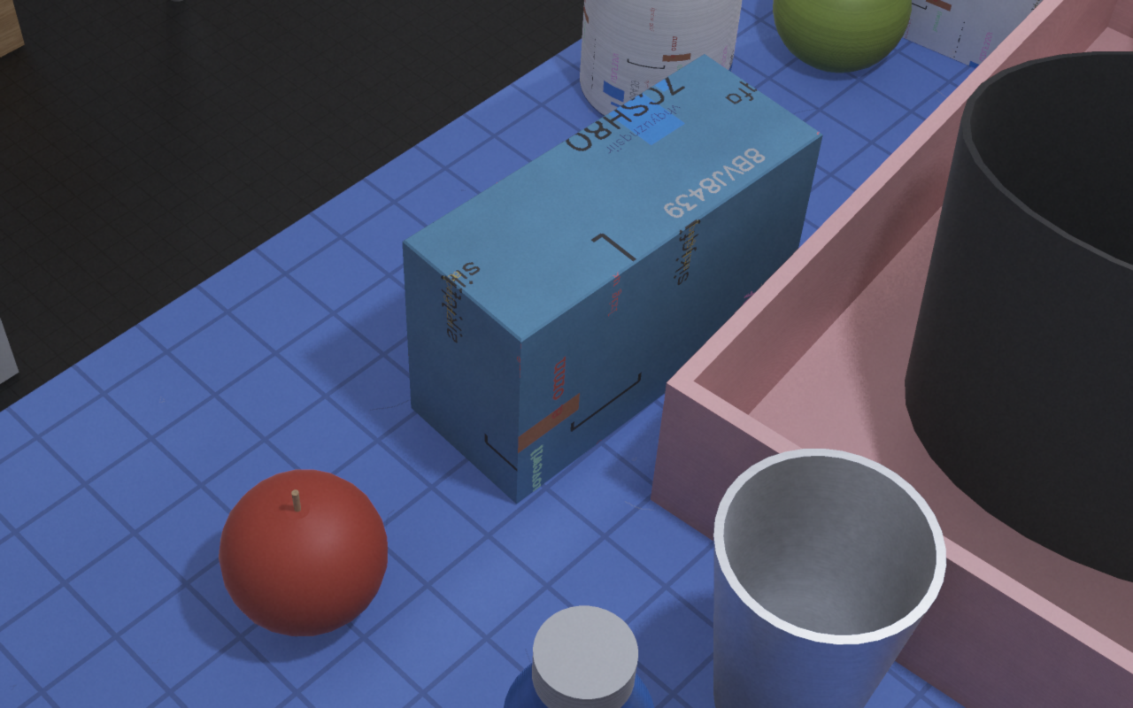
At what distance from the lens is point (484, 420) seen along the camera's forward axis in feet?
2.085

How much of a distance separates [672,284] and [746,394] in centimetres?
6.2

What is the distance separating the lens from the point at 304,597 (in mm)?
577

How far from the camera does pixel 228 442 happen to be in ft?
2.197

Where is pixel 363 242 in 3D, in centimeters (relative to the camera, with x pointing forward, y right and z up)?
(74.4, -9.2, 5.1)

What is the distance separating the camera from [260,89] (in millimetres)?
2125

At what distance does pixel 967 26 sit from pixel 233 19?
155.9cm

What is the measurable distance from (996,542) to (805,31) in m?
0.279

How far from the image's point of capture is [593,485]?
26.10 inches

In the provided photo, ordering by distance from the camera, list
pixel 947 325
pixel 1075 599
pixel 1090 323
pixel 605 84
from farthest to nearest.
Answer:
pixel 605 84 → pixel 1075 599 → pixel 947 325 → pixel 1090 323

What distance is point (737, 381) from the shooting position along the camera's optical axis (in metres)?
0.649

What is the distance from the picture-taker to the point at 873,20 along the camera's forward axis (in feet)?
2.584

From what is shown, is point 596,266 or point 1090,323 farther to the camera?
point 596,266

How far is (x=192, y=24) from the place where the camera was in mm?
2202

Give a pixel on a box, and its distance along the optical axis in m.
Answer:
(600, 271), 0.600 m

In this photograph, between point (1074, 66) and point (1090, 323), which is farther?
point (1074, 66)

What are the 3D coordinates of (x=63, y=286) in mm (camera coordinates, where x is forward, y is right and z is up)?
(1896, -580, 78)

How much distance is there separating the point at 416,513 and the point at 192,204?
1.415m
